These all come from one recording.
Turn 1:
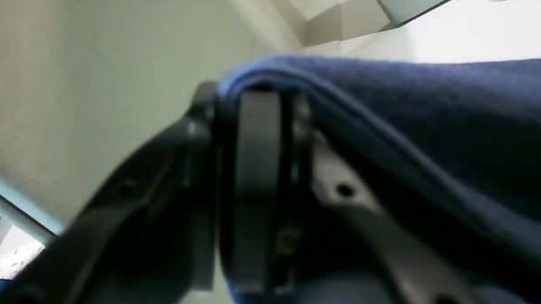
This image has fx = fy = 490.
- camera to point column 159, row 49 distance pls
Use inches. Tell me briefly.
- Approximately 16.0in.
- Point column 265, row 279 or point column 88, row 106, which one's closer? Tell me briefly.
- Point column 265, row 279, by the look of it.
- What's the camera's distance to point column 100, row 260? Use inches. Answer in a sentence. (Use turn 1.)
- It's about 2.7in away.
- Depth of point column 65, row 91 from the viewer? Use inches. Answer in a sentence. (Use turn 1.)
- The camera is 11.8in from point column 65, row 91.
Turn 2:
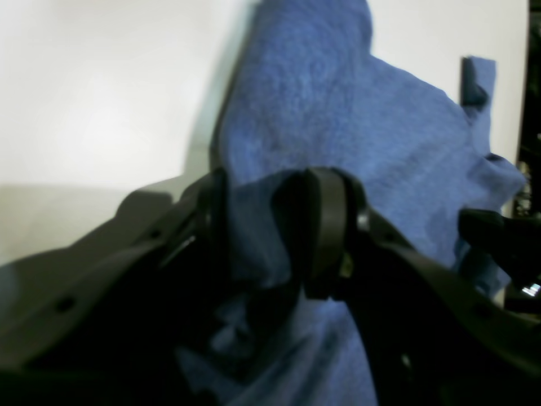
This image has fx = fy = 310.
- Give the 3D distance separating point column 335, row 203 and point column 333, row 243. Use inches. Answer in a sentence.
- It's about 0.5in.
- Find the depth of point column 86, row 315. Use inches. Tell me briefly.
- Maybe 2.2in.
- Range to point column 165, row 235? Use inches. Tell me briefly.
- Approximately 3.3in.
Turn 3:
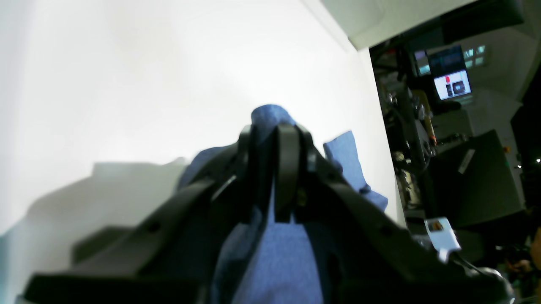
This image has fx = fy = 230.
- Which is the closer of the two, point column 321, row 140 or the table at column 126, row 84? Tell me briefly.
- The table at column 126, row 84, it seems.
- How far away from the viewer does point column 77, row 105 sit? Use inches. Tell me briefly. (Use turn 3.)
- Around 5.9in.
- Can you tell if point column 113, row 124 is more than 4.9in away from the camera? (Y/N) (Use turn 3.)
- Y.
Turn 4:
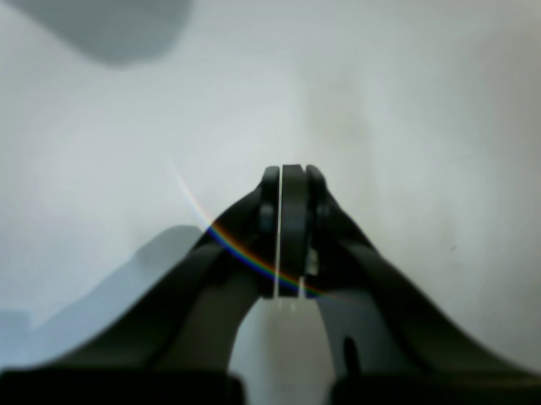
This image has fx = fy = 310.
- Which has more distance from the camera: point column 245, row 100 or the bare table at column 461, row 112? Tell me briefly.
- The bare table at column 461, row 112, I'd say.
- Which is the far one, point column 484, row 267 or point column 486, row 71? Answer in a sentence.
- Point column 486, row 71 is the more distant one.
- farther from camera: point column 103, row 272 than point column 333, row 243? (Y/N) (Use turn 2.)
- N.
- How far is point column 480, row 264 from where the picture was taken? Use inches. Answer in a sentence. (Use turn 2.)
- It's about 13.5in away.
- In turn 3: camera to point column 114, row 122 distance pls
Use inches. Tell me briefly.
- 6.5in, roughly.
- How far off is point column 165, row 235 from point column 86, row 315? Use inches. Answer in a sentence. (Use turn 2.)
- My estimate is 1.2in.
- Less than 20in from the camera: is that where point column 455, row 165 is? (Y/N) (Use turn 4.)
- Y.
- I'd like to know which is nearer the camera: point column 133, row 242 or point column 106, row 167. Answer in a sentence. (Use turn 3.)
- Point column 133, row 242 is closest.
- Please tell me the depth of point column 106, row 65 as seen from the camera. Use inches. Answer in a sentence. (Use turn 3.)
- Point column 106, row 65 sits about 6.7in away.
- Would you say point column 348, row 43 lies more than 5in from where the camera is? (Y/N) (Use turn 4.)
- Y.
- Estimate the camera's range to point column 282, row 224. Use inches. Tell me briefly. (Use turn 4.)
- Around 3.7in.
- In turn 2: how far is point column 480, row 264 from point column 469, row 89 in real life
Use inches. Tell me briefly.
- Straight line: 7.9in.
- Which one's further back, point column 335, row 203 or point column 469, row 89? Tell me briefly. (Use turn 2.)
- Farther: point column 469, row 89
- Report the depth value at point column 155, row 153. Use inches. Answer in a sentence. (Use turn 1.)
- It's about 3.8in away.
